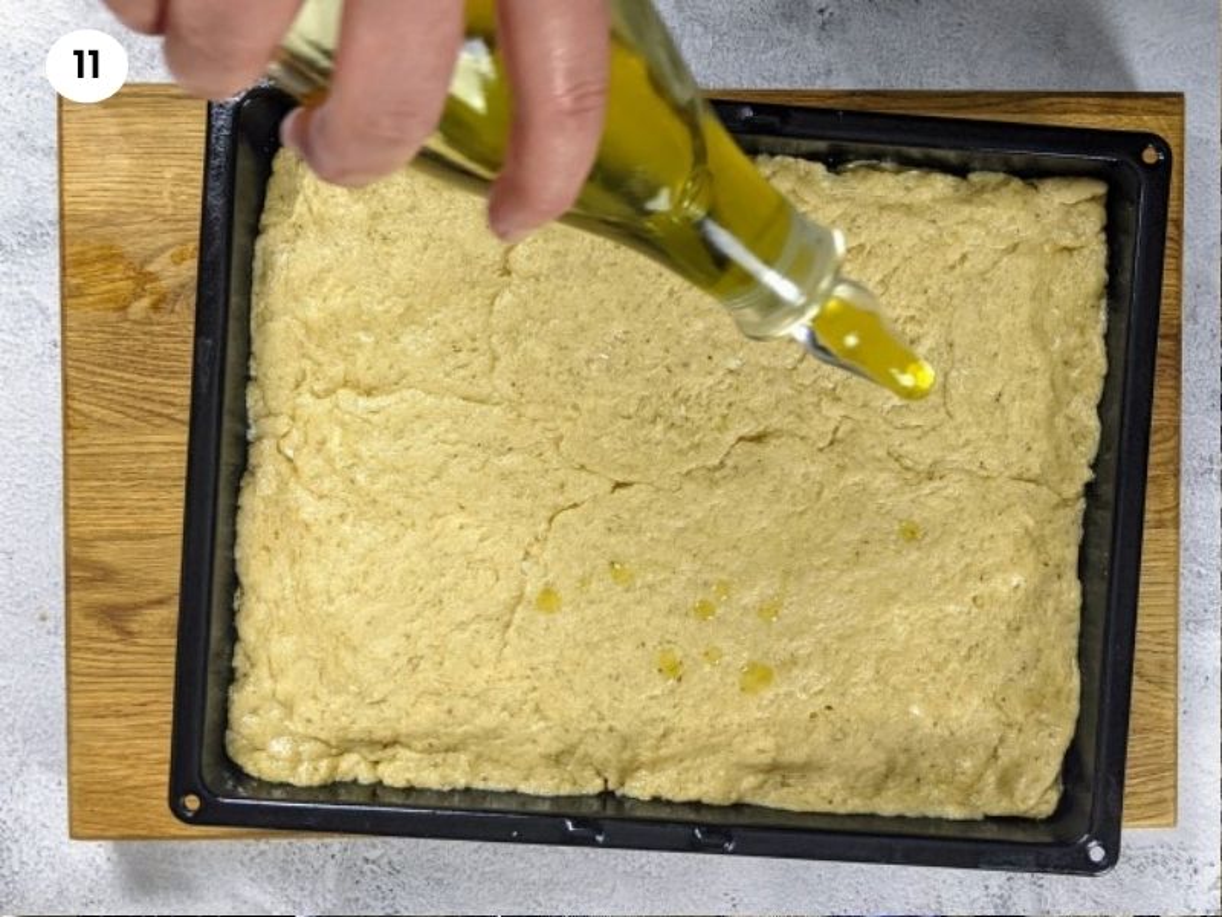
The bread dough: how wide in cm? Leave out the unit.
33.1
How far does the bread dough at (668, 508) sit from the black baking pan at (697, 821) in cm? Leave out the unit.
12.4
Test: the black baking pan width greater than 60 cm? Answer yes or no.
no
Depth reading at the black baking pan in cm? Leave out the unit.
86.2
